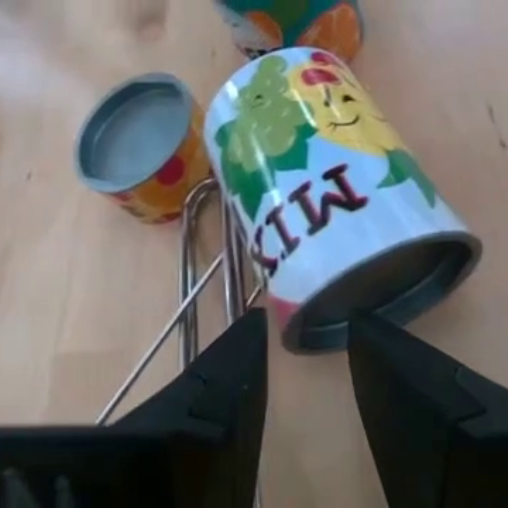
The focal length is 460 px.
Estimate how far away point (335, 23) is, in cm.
19.8
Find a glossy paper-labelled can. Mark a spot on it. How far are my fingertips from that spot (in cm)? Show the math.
Where the fingertips would meet: pixel (317, 330), depth ~ 10.9 cm
Glossy paper-labelled can: pixel (363, 246), depth ~ 11.4 cm
Ahead = object depth - fingertip depth = 11.4 - 10.9 = 0.5 cm
Right of the fingertips ~ 1.2 cm
Down from the fingertips ~ -2.0 cm
Total distance = sqrt(ahead**2 + right**2 + down**2) = sqrt(0.5**2 + 1.2**2 + (-2.0)**2) = 2.4 cm
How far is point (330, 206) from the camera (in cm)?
12.1
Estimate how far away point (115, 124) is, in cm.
22.2
